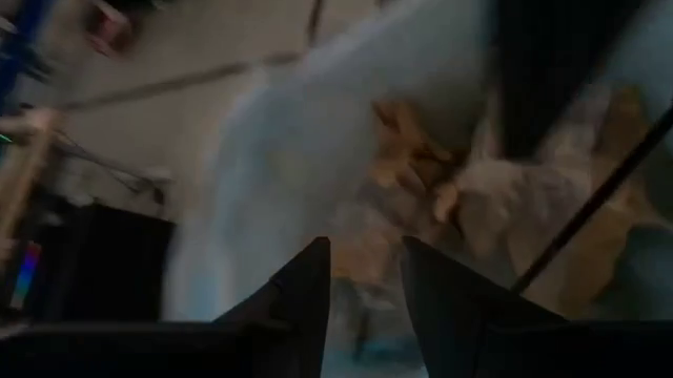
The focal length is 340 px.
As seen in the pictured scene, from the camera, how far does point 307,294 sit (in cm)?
6.7

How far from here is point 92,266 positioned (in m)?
1.560

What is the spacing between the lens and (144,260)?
1773 millimetres

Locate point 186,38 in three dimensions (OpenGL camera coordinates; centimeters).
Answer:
(-128.2, 129.7, -284.6)

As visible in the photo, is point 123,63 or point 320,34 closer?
point 320,34

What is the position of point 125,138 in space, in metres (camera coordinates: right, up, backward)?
(-1.797, 0.455, -2.847)

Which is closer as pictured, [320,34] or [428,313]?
[428,313]

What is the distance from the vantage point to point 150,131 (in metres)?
2.671

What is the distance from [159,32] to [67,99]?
1.622 metres

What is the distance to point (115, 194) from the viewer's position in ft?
7.718

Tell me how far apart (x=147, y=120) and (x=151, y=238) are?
1.377 meters

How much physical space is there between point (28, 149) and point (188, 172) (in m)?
0.800

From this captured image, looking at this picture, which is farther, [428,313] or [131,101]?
[131,101]

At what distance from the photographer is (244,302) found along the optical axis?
0.064 meters

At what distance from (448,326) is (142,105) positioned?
3362mm

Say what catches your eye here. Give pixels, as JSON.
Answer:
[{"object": "trash", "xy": [421, 169]}]

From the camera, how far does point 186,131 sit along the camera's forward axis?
2423 mm

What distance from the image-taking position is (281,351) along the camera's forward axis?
0.148ft
